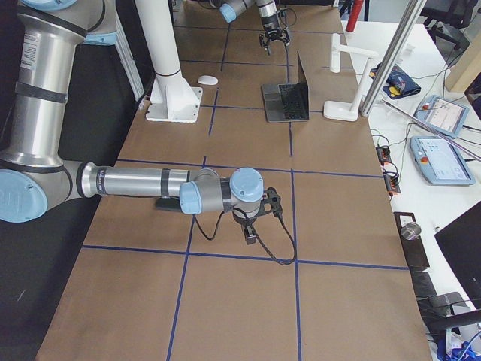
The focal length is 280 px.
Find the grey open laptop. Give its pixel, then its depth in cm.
(290, 101), 149.9 cm
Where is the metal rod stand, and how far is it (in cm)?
(473, 153), 138.7 cm
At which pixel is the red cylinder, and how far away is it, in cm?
(353, 19), 205.5 cm
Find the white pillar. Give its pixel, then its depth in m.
(155, 16), 1.057 m
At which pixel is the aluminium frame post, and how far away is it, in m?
(412, 13), 1.021 m
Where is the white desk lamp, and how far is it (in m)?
(335, 110), 1.438 m
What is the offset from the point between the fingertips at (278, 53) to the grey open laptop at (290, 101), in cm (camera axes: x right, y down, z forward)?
8.7, 19.1, 16.3
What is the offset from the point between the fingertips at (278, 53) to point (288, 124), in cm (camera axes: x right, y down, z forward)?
5.9, 33.0, 7.1
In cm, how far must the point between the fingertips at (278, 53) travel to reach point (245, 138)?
44.0
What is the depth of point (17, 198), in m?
0.558
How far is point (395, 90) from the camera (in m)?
1.716
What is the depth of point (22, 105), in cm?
54.6
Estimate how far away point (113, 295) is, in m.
0.942
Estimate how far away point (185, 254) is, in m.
1.024
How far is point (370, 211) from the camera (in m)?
1.122
